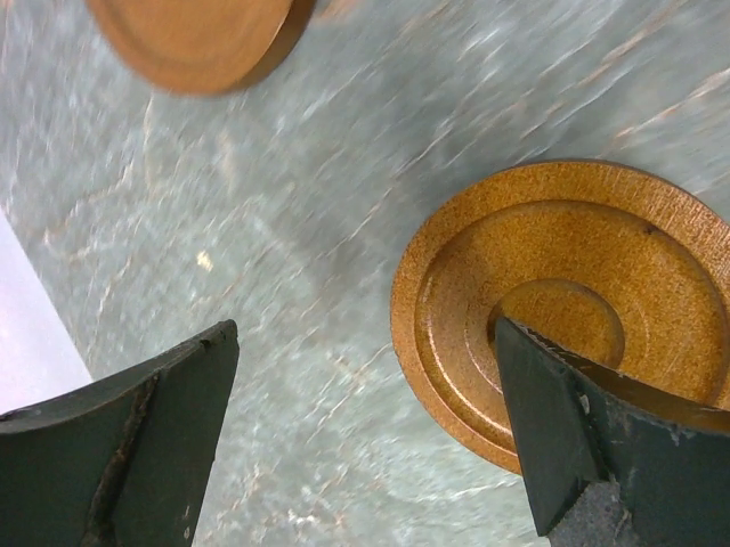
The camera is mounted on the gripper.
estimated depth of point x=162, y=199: 209mm
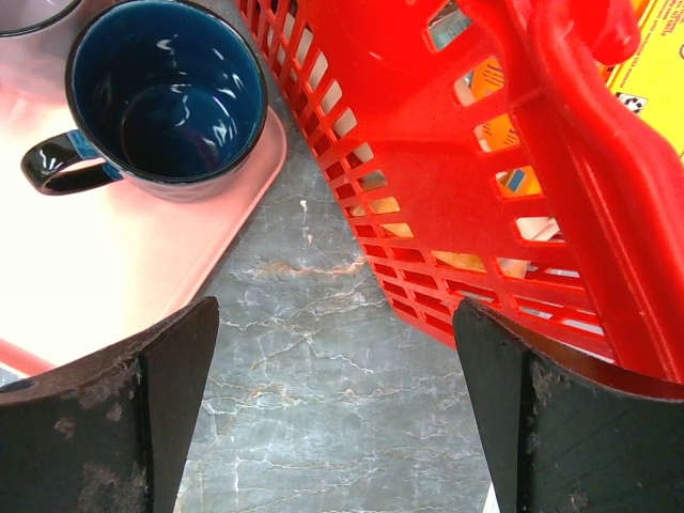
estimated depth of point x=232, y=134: 275mm
